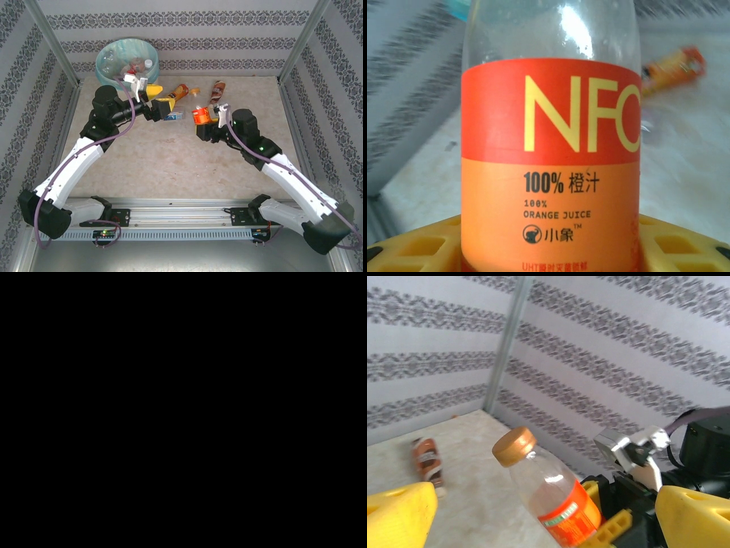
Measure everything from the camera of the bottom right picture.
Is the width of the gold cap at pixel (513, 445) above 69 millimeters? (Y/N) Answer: N
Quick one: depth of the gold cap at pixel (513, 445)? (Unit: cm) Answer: 19.5
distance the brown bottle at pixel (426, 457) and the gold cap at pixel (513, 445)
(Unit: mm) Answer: 419
